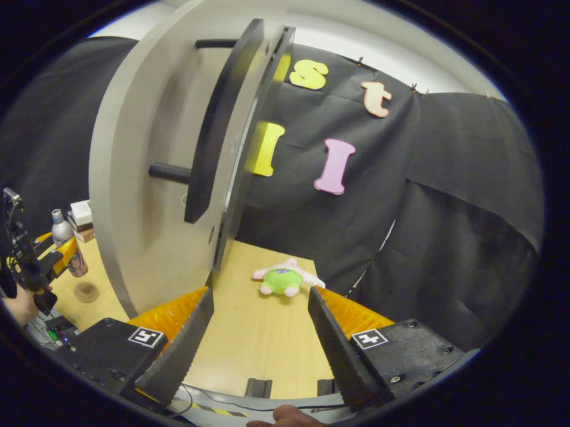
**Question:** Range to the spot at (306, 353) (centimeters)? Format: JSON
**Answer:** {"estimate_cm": 37.8}

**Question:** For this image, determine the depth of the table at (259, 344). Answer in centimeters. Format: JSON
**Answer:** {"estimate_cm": 38.2}

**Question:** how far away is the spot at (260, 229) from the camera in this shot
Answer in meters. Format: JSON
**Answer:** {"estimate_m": 0.917}

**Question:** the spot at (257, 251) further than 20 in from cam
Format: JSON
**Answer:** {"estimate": true}

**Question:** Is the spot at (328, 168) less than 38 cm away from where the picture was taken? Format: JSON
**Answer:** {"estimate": false}

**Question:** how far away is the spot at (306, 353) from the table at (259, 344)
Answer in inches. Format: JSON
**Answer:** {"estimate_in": 5.3}

